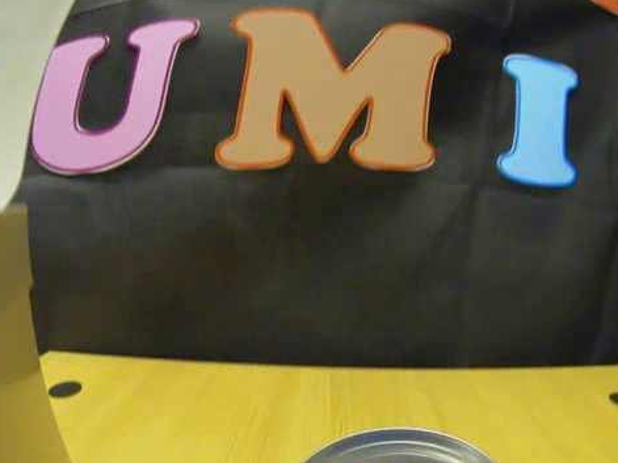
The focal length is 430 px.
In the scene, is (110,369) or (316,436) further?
(110,369)

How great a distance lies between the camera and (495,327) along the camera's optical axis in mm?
657

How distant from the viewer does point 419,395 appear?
0.527m

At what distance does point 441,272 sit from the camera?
65.2 centimetres

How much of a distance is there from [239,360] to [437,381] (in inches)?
13.07

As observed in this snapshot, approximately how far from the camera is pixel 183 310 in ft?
2.129

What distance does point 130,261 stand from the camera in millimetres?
630

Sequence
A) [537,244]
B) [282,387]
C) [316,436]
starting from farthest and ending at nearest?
1. [537,244]
2. [282,387]
3. [316,436]

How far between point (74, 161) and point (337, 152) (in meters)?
0.429

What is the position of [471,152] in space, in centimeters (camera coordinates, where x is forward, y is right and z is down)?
(62.0, 24.8, -15.3)

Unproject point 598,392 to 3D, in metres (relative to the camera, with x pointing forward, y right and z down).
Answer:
(0.509, 0.474, 0.285)

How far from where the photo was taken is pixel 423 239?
64.3 cm

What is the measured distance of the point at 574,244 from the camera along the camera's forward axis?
620 mm

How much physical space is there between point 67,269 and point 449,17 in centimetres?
77.1

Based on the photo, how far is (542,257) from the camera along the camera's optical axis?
628 millimetres

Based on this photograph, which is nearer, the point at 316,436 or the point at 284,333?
the point at 316,436

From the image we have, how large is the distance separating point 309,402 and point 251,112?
0.473m

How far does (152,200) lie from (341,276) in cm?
32.9

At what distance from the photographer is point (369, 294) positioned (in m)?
0.654

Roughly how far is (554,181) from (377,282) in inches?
14.08

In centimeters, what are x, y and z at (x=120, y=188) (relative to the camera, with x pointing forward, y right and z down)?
(61.1, -30.0, -9.2)

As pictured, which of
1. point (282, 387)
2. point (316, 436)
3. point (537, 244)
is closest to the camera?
point (316, 436)

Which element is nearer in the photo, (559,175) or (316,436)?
(316,436)
